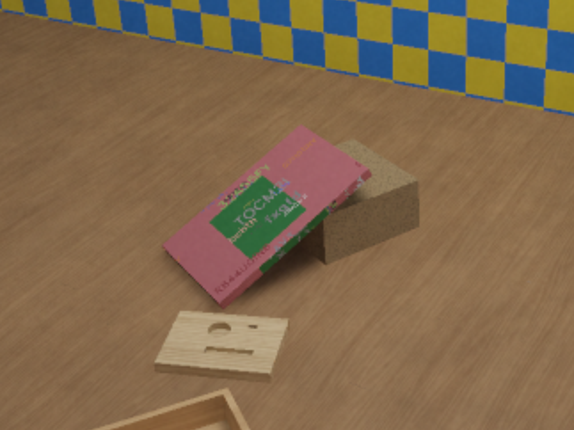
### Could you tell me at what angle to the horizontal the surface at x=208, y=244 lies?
26°

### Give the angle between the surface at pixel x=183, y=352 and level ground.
0°

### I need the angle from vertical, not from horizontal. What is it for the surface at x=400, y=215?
0°

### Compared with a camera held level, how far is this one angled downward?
31°

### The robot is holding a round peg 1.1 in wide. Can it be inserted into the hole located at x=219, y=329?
no

